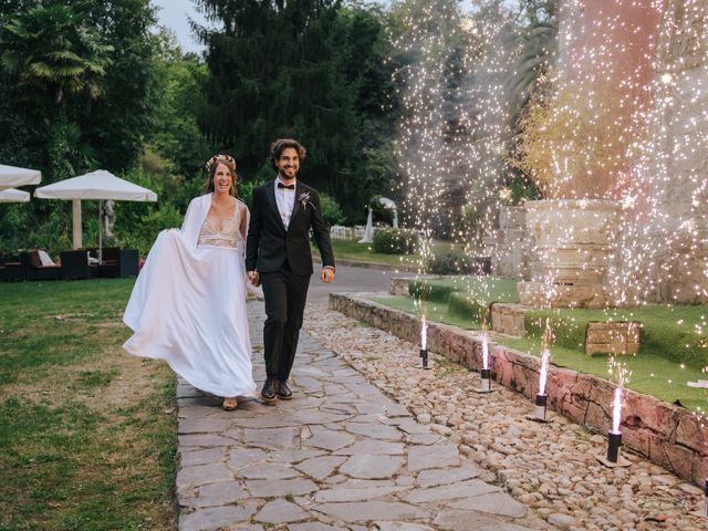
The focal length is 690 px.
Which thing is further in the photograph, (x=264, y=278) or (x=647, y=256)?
(x=647, y=256)

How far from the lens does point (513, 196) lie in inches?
693

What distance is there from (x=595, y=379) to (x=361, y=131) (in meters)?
32.1

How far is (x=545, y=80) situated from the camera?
39.4ft

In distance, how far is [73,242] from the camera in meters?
19.8

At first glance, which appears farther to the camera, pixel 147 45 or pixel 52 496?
pixel 147 45

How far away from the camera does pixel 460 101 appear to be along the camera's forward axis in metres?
29.1

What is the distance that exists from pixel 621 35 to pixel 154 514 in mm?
8096

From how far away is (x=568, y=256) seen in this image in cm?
711

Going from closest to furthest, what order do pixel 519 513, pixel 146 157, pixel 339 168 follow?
1. pixel 519 513
2. pixel 339 168
3. pixel 146 157

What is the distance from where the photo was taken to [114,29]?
3125 centimetres

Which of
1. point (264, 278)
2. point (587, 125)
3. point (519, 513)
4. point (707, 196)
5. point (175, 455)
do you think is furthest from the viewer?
point (587, 125)

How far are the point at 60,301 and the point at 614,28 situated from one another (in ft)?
33.3

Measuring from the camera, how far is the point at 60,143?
2636cm

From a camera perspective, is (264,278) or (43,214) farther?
(43,214)

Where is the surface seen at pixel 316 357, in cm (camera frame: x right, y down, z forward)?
(-40, 99, 745)

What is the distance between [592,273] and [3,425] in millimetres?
5493

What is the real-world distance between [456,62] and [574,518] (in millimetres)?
27835

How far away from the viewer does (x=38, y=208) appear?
2697 cm

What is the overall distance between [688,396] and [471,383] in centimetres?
223

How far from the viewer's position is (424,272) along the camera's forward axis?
20.4m

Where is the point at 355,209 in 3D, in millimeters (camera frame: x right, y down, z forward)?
(83, -2787, 34594)

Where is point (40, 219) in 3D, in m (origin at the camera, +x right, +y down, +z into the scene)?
(-12.22, -1.79, 27.02)
